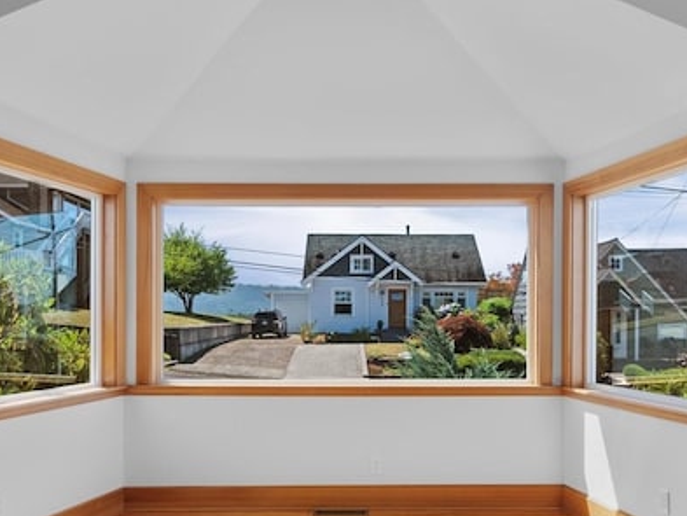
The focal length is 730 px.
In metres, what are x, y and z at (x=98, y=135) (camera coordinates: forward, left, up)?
(4.45, 1.47, 0.73)

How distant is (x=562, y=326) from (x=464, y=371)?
729mm

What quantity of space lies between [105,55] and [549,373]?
10.9ft

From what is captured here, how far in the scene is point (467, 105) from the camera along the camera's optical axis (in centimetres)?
454

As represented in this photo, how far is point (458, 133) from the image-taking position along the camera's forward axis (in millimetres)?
4696

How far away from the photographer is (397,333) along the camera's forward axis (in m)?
5.08

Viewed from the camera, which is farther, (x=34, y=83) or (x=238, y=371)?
(x=238, y=371)

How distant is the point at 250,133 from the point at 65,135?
1.11m

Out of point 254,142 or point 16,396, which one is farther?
point 254,142

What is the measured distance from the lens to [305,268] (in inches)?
204

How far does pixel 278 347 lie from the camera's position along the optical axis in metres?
5.08

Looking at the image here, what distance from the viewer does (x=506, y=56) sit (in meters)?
4.12

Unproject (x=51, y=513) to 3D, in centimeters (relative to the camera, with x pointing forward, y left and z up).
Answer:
(402, 163, -143)

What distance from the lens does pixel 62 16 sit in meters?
3.32

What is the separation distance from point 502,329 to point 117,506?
2820mm

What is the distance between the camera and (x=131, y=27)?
145 inches

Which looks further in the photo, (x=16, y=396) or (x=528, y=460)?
(x=528, y=460)

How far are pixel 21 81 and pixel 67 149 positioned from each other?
0.73 metres

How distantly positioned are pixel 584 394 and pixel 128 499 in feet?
9.90

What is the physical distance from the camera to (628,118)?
156 inches

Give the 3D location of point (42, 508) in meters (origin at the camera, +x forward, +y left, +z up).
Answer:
(3.95, 1.65, -1.37)
